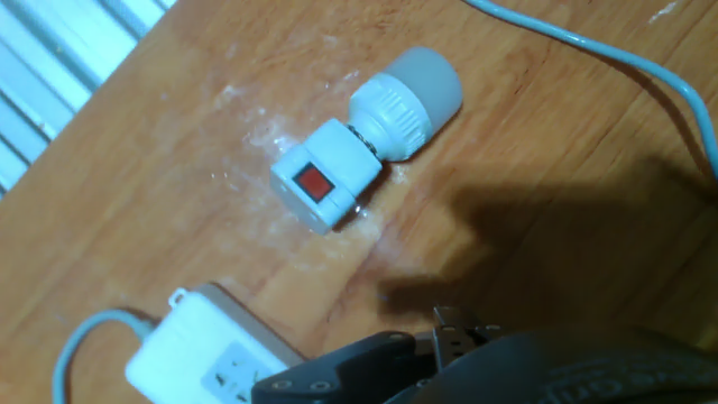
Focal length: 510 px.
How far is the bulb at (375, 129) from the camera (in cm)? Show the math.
Real span ≈ 12.0 cm
Endpoints: (289, 208), (448, 64)
Span in pixels = sqrt((448 - 289)^2 + (208 - 64)^2) = 215 px
Distance = focal length * real span / span in pixels = 510 * 12.0 / 215 = 28.5 cm
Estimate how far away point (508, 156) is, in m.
0.33
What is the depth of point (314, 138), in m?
0.26
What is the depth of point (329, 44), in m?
0.33
